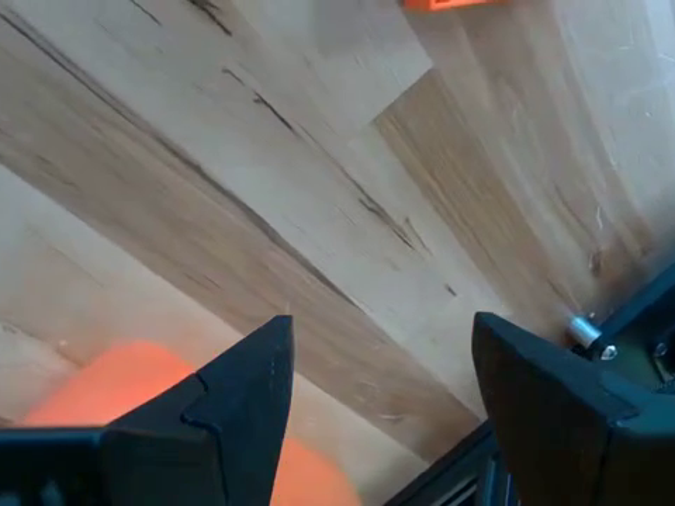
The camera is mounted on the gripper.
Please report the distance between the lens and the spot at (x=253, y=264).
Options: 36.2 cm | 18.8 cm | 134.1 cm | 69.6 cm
18.8 cm

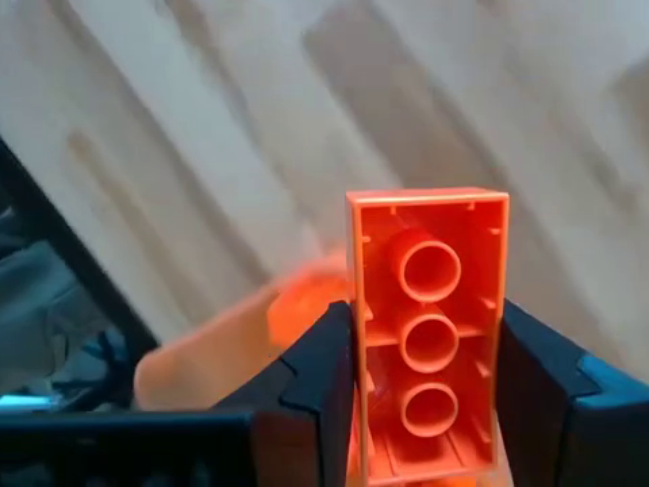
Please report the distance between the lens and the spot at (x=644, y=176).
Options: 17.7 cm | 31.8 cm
17.7 cm

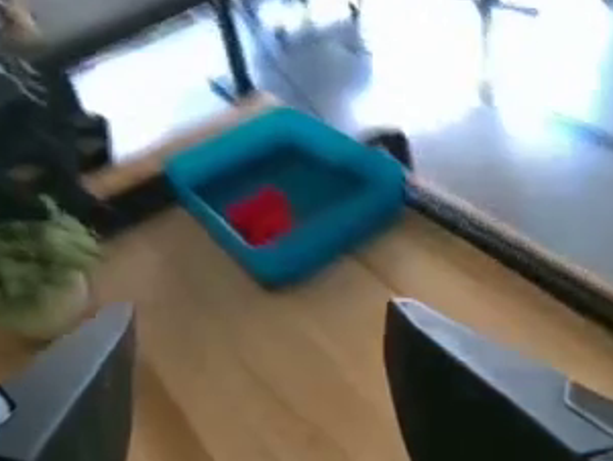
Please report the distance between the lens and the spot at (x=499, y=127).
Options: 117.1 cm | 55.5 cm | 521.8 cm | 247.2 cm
247.2 cm

